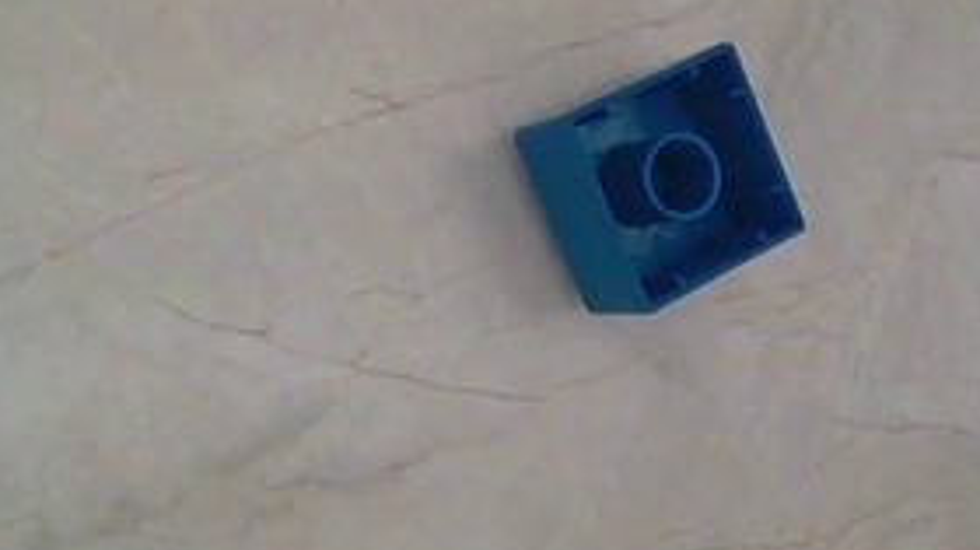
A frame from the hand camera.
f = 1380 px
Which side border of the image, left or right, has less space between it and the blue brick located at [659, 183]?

right

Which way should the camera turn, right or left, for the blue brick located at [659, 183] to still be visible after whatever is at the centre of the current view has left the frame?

right

